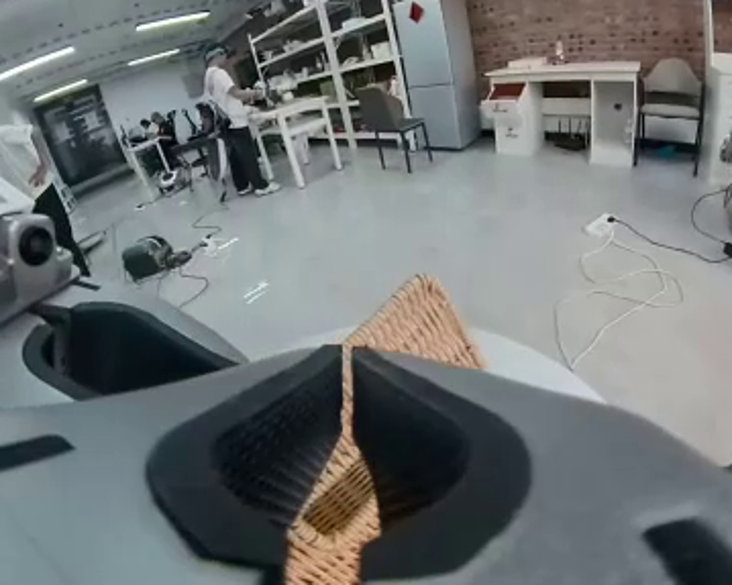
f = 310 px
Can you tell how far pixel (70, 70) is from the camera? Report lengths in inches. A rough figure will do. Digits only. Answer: 125
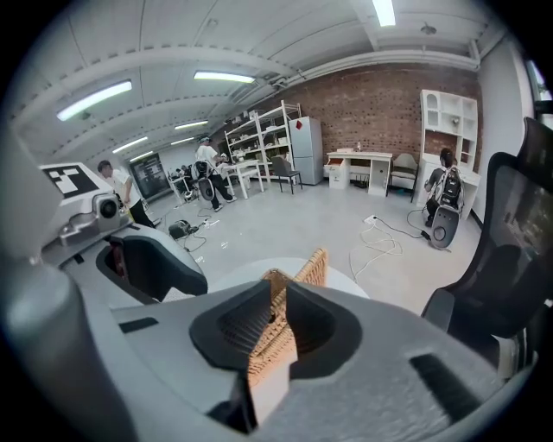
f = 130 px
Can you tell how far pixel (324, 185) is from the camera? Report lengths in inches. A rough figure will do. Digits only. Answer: 116
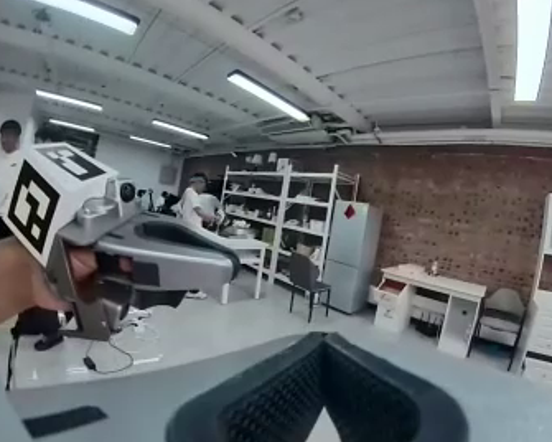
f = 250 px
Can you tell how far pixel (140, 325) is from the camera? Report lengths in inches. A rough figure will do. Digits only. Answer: 87
